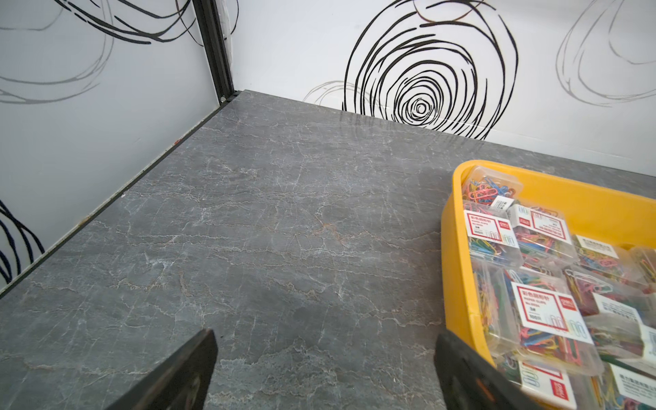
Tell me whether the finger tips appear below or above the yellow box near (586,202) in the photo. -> below
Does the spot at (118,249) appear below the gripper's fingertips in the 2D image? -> no
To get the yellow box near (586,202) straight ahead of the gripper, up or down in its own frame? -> down
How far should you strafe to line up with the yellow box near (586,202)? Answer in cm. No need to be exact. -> 31 right
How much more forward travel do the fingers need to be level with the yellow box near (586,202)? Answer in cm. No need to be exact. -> 18
